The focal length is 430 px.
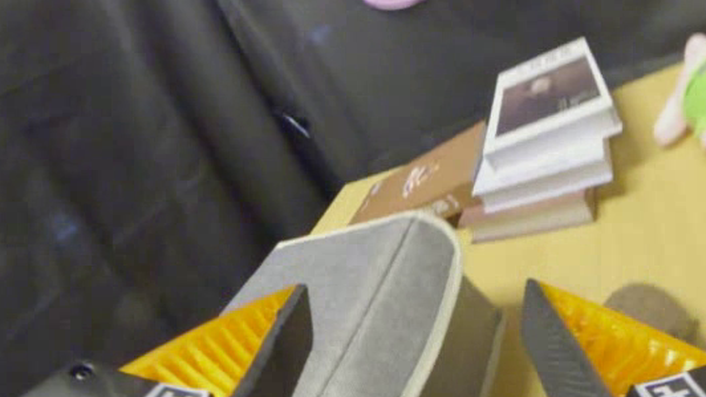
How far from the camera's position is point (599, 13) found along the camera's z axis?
68.1 cm

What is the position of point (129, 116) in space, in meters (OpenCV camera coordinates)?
(-0.499, -0.180, 0.858)

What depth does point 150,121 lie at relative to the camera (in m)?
0.892

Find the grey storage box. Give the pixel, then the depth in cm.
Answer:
[384, 352], 25.9 cm

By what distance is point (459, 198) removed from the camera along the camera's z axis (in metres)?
0.563

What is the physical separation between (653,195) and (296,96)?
91.1 centimetres

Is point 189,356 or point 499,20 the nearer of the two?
point 189,356

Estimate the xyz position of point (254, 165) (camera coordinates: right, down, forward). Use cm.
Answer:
(-24.8, -8.7, 106.8)

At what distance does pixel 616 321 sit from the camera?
108 millimetres

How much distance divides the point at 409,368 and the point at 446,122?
862 mm

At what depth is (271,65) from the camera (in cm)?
110.8

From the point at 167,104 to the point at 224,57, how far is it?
0.717 feet

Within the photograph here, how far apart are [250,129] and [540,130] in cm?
76.4

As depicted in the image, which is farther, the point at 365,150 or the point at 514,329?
the point at 365,150

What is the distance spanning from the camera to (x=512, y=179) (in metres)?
0.486

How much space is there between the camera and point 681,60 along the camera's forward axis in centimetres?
62.9

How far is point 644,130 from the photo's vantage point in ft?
1.678

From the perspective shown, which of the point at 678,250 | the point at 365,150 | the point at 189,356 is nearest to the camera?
the point at 189,356
